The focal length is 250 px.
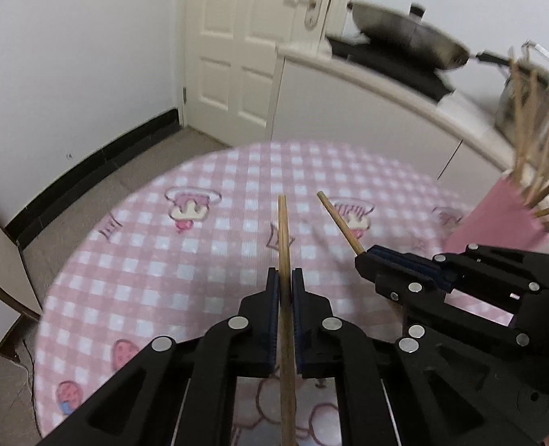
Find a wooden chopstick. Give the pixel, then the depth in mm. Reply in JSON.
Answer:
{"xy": [283, 231], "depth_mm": 149}

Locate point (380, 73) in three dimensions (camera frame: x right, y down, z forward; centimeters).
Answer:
(20.8, -29.6, 39.5)

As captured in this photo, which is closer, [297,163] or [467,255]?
[467,255]

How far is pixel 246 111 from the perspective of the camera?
3.944 ft

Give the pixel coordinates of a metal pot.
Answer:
(540, 103)

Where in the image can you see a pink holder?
(500,215)

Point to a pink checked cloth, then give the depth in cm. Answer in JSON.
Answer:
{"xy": [155, 271], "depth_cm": 17.3}

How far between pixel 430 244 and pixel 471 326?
180 millimetres

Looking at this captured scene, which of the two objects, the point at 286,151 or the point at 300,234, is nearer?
the point at 300,234

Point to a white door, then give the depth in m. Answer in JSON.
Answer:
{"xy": [240, 47], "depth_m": 0.959}

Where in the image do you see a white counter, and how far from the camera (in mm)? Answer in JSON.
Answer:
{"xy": [384, 99], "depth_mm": 372}

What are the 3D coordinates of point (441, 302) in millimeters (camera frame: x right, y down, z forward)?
(75, 37, 89)

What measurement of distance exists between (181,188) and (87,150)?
52.69 inches

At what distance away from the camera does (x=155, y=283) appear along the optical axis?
16.7cm

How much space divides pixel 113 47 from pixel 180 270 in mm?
1362

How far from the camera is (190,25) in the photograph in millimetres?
985

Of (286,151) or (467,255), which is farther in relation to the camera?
(286,151)

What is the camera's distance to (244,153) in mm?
275

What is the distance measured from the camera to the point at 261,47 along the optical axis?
2.962 feet

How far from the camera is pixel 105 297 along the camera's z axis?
151 mm

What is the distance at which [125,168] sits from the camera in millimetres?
1220

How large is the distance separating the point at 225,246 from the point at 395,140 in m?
0.38

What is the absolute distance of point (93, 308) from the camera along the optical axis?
143mm
